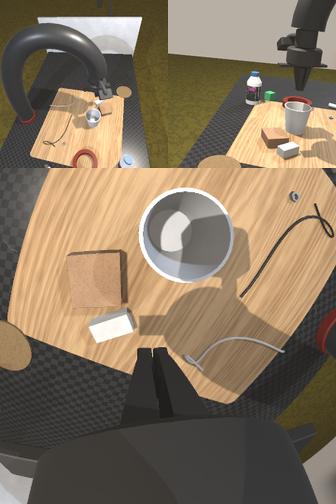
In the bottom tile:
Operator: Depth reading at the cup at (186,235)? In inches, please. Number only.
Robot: 8.4
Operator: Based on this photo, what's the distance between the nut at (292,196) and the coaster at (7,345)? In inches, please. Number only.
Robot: 17.6
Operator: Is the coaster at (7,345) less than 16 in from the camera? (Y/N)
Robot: Y
